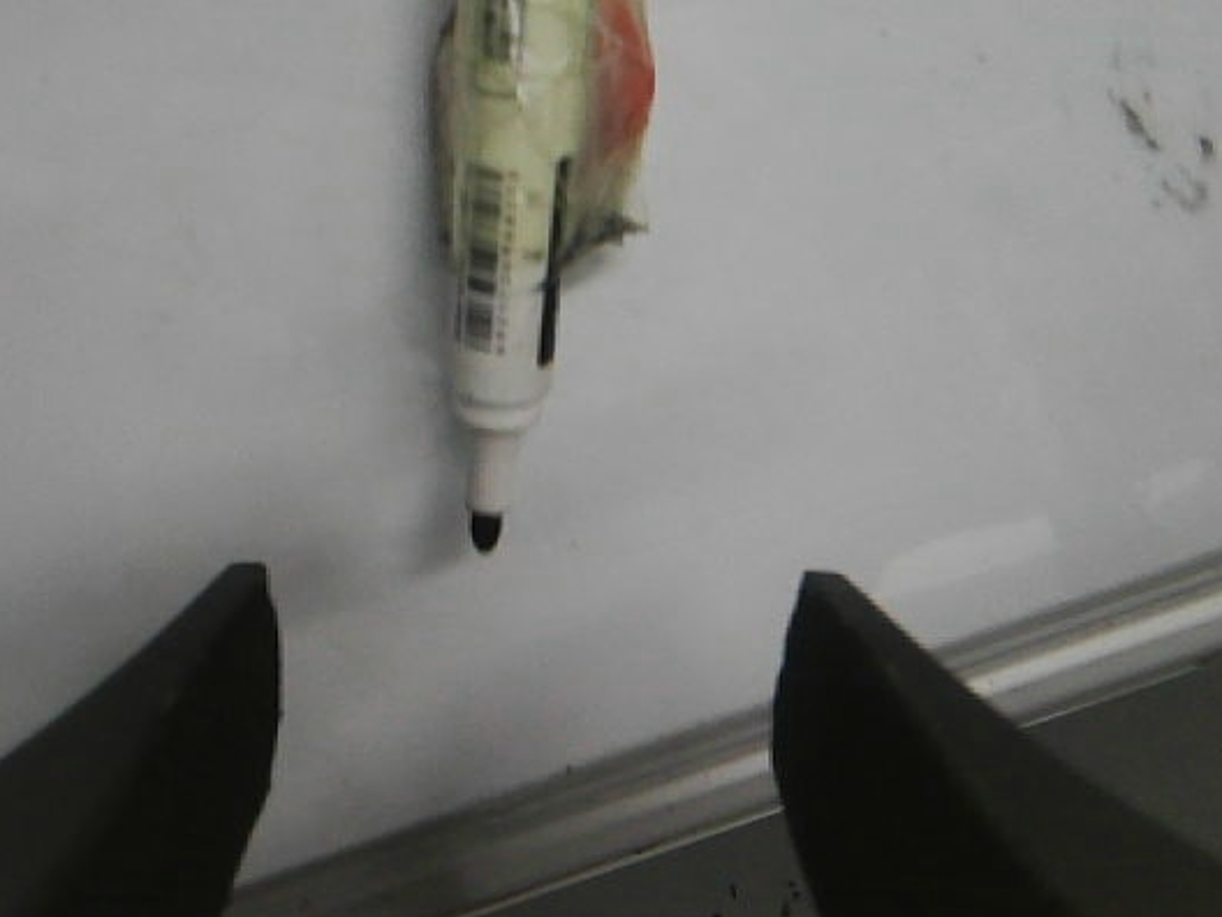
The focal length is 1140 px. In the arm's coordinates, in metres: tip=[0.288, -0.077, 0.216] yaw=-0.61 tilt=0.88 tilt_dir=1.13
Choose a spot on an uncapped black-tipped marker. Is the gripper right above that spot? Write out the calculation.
Uncapped black-tipped marker: pixel (503, 232)
Where the gripper would land: (620, 787)
Gap right in the picture ≈ -0.004 m
Gap up in the picture ≈ 0.051 m
Picture right, in the arm's axes = (cos(yaw), sin(yaw)) = (cos(-0.61), sin(-0.61)) = (0.820, -0.573)
Picture up, in the arm's axes = (-sin(yaw), cos(yaw)) = (0.573, 0.820)
Move = gap right × picture right + gap up × picture up = -0.004 × (0.820, -0.573) + 0.051 × (0.573, 0.820) = (0.026, 0.044) m
New position = tip + move = (0.288, -0.077) + (0.026, 0.044) = (0.314, -0.033) m
Distance to move = √(0.026² + 0.044²) = 0.051 m
Lined up (within 0.02 m)? 0.051 ≥ 0.02, so no
